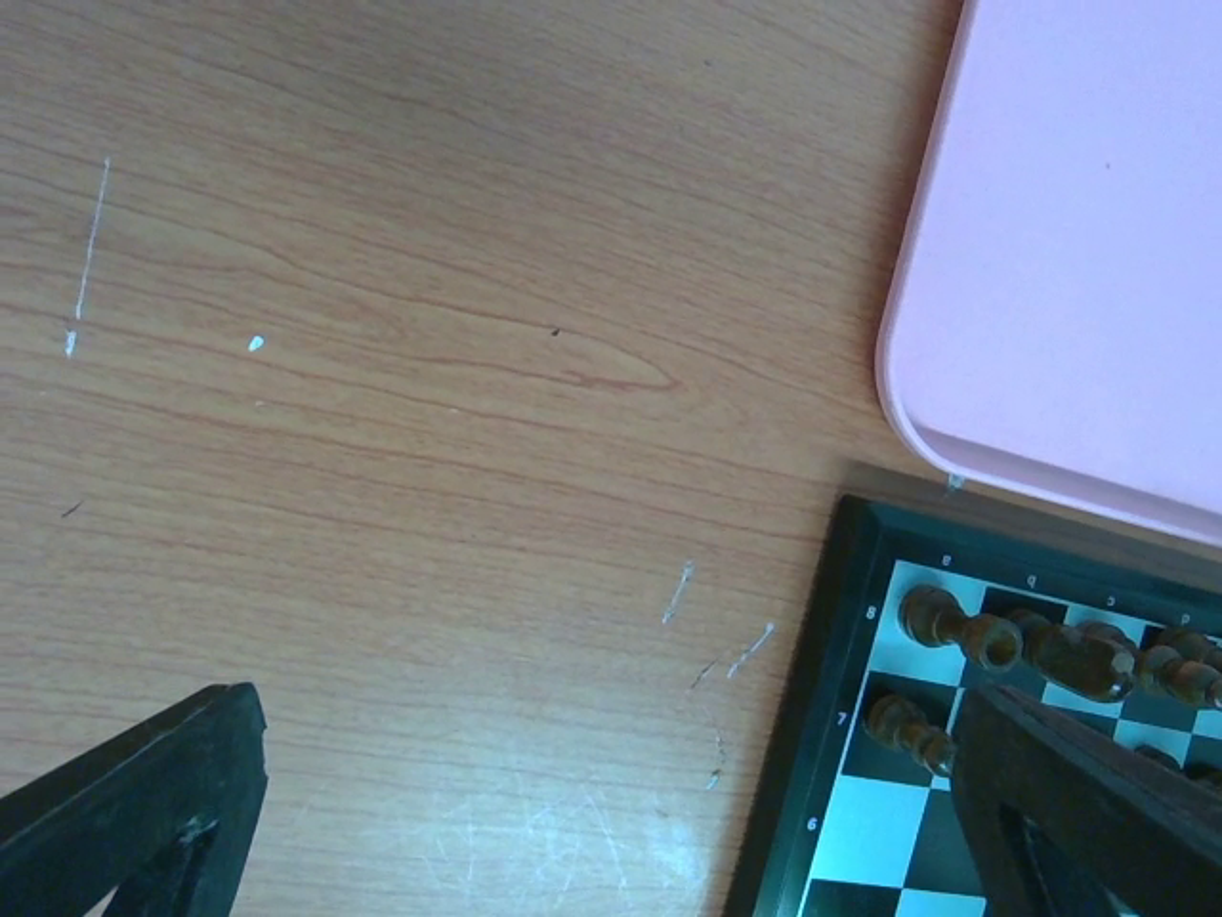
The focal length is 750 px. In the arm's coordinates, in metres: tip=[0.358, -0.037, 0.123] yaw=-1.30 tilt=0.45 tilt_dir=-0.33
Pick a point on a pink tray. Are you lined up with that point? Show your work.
Pink tray: at (1051, 344)
Spot straight below the gripper: (503, 565)
Error right in the picture ≈ 0.173 m
Error up in the picture ≈ 0.061 m
Picture right, in the arm's axes = (cos(yaw), sin(yaw)) = (cos(-1.30), sin(-1.30)) = (0.267, -0.964)
Picture up, in the arm's axes = (-sin(yaw), cos(yaw)) = (0.964, 0.267)
Move = error right × picture right + error up × picture up = 0.173 × (0.267, -0.964) + 0.061 × (0.964, 0.267) = (0.105, -0.150) m
Goal = tip + move = (0.358, -0.037) + (0.105, -0.150) = (0.463, -0.187) m
Length of the move = √(0.105² + (-0.150)²) = 0.183 m
Lined up (within 0.02 m)? 0.183 ≥ 0.02, so no
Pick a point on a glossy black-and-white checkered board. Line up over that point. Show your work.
Glossy black-and-white checkered board: at (892, 854)
Spot straight below the gripper: (503, 565)
Error right in the picture ≈ 0.112 m
Error up in the picture ≈ -0.091 m
Picture right, in the arm's axes = (cos(yaw), sin(yaw)) = (cos(-1.30), sin(-1.30)) = (0.267, -0.964)
Picture up, in the arm's axes = (-sin(yaw), cos(yaw)) = (0.964, 0.267)
Move = error right × picture right + error up × picture up = 0.112 × (0.267, -0.964) + (-0.091) × (0.964, 0.267) = (-0.058, -0.132) m
Goal = tip + move = (0.358, -0.037) + (-0.058, -0.132) = (0.300, -0.169) m
Length of the move = √((-0.058)² + (-0.132)²) = 0.144 m
Already lined up (within 0.02 m)? 0.144 ≥ 0.02, so no
